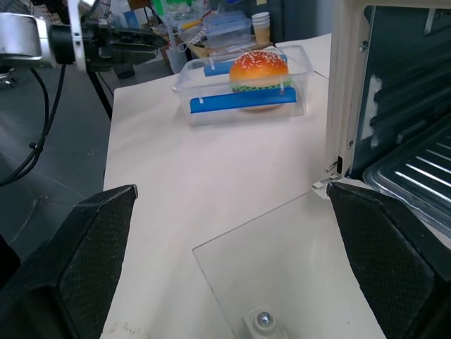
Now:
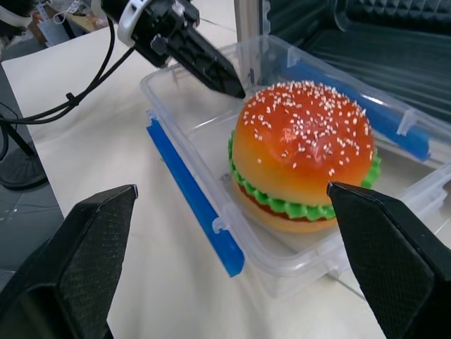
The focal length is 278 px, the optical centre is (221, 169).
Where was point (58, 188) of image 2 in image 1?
hidden
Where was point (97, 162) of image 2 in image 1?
[147, 219]
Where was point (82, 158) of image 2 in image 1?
[135, 210]
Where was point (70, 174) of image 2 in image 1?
hidden
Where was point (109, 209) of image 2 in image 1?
on the gripper
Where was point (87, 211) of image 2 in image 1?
on the gripper
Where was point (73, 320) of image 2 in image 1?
on the gripper
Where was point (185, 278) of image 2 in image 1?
out of view
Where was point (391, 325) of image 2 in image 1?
on the gripper
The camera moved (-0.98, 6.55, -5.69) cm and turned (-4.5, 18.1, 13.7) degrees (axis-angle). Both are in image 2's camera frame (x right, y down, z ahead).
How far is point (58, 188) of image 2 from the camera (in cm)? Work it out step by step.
Same point in image 1: hidden, so can't triangulate
Depth by eye ≈ 28.7 cm
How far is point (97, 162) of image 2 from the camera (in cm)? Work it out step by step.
Same point in image 1: (147, 219)
Lens distortion: small
Without the rotation = (147, 219) rotated by (4.5, -18.1, -13.7) degrees = (58, 232)
Shift in y = 232 - 162 = 70 px
Pixels from centre = 232 - 169 = 63 px
Depth = (focal length · move down - pixels from centre · move ahead) / shift = (278 · 6.55 - 63 · (-5.69)) / 70 = (1820.9 - (-358.47)) / 70 = 2179.37 / 70 = 31.1 cm
